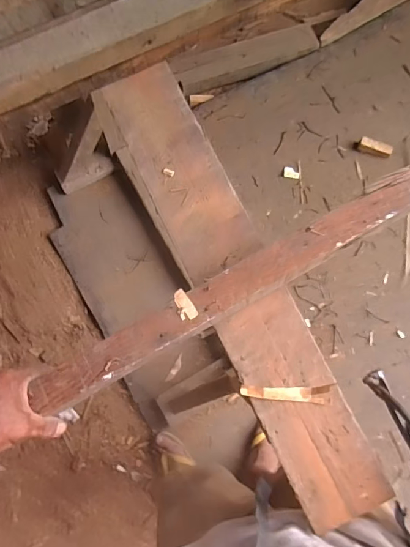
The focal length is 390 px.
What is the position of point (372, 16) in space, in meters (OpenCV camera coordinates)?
(0.592, -0.906, 1.374)

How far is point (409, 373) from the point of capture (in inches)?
47.74

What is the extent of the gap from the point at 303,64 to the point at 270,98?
0.604 feet

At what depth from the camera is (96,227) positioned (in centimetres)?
127.2

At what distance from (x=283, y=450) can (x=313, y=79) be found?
1.278 meters

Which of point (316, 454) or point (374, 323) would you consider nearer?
point (316, 454)

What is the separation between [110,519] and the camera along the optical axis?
117.3 centimetres

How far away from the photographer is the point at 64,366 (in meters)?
0.456

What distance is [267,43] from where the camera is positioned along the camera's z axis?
1.341m

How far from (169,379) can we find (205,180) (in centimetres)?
79.5

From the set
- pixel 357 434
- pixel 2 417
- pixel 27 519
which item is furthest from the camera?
pixel 27 519

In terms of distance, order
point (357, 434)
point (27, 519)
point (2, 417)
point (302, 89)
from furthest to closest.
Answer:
point (302, 89)
point (27, 519)
point (357, 434)
point (2, 417)

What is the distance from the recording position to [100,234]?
127.2 cm

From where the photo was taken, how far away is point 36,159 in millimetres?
1356

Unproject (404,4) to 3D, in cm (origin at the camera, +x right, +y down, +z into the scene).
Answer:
(69.7, -94.2, 136.5)

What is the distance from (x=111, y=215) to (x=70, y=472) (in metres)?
0.809

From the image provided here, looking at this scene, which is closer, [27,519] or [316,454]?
[316,454]

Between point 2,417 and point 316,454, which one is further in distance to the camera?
point 316,454

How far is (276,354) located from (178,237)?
0.666 ft

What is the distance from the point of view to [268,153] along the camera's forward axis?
51.87 inches

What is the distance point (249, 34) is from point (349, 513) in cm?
149.6

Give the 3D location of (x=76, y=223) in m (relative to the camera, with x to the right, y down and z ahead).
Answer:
(-0.423, -0.164, 1.281)

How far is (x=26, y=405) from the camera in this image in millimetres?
443
